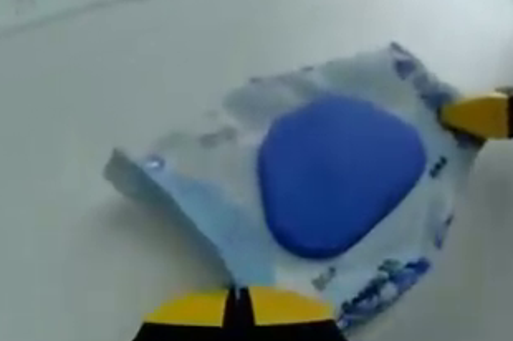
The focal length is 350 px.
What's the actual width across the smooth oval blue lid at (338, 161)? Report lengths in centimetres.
Close to 7.1 cm.

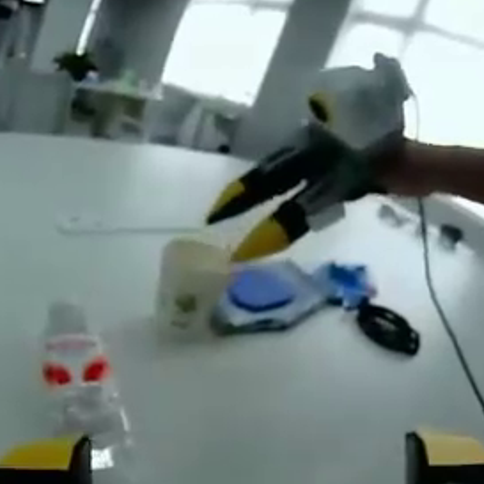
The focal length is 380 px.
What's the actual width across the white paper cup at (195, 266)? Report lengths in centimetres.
Close to 6.2 cm.

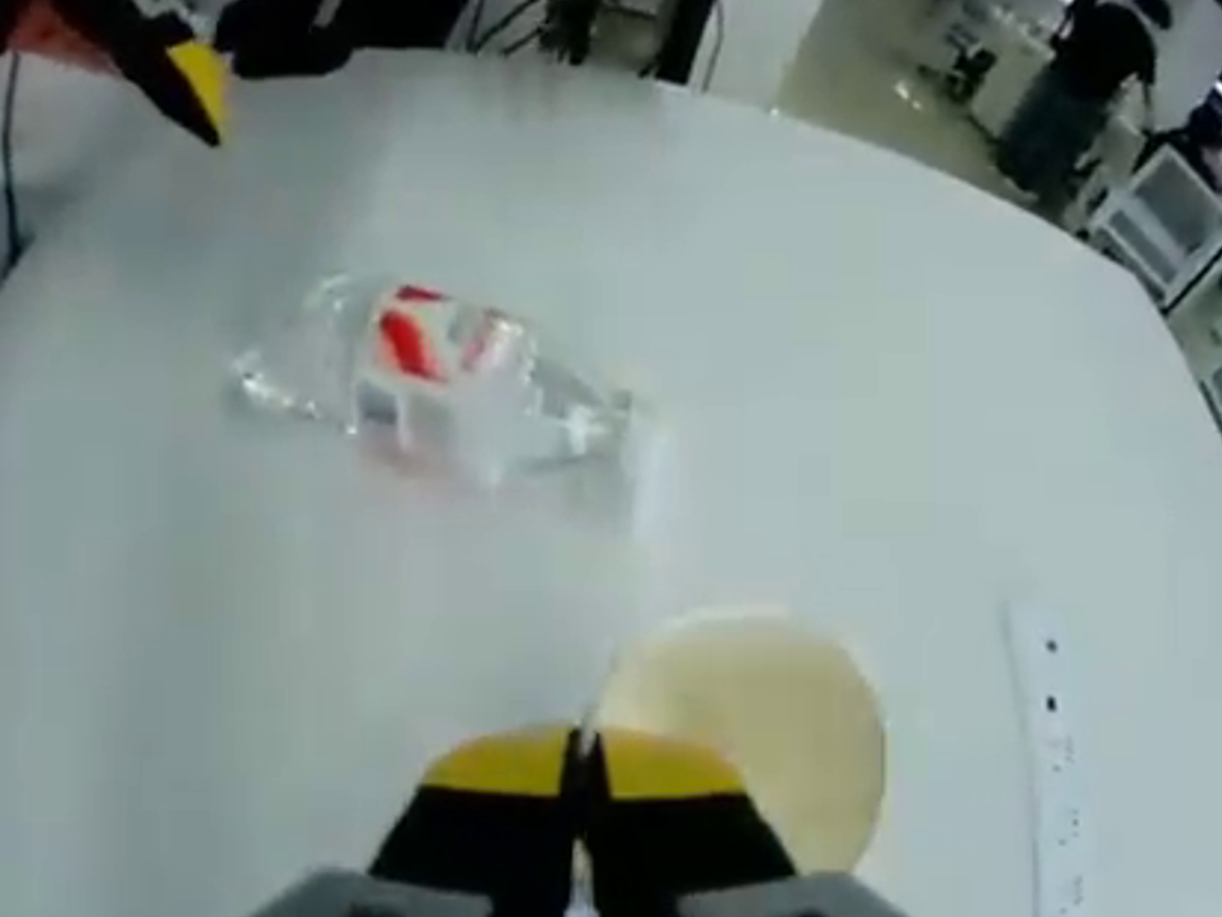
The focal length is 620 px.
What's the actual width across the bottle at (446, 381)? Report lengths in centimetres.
Close to 5.9 cm.

